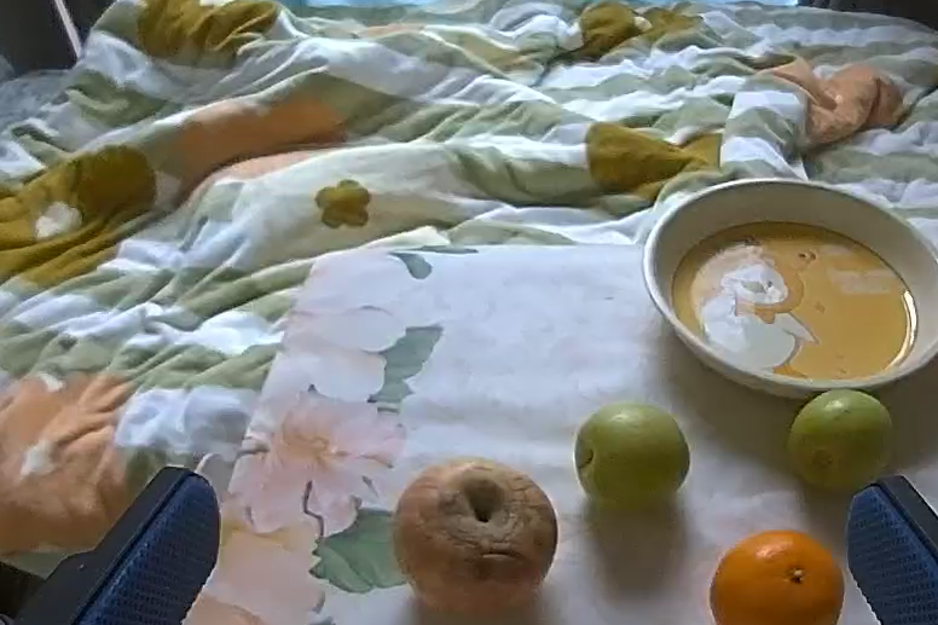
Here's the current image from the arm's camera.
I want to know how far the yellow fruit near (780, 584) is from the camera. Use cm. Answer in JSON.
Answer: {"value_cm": 26.8}
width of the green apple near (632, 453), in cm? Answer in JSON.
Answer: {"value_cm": 5.4}
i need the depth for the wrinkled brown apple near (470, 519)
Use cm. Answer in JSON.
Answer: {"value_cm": 29.1}
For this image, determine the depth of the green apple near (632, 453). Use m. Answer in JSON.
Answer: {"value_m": 0.330}
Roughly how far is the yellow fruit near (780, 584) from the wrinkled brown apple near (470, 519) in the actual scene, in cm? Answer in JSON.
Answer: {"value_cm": 12.9}
